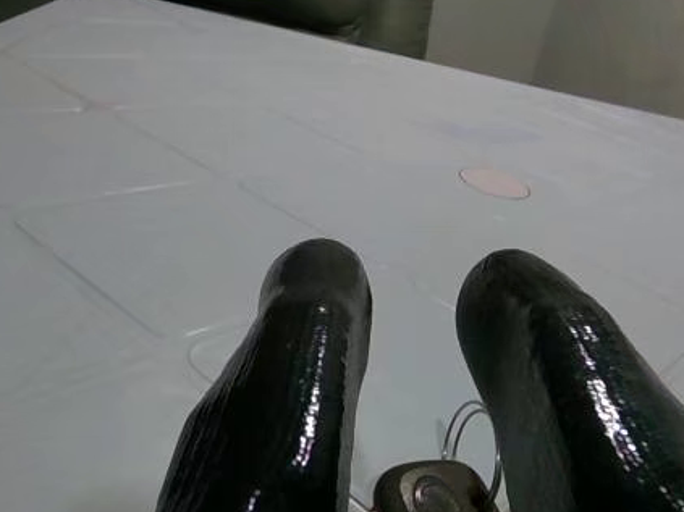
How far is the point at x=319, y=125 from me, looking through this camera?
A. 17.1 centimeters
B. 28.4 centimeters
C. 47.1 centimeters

C.

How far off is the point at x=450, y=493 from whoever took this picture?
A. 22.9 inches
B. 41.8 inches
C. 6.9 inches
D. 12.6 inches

C.

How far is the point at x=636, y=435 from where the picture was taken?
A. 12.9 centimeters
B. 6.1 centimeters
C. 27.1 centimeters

B.

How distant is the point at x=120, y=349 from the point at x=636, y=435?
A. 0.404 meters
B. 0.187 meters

B.

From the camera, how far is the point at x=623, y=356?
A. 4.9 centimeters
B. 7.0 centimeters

B.

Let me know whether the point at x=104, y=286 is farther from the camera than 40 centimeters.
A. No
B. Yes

A.

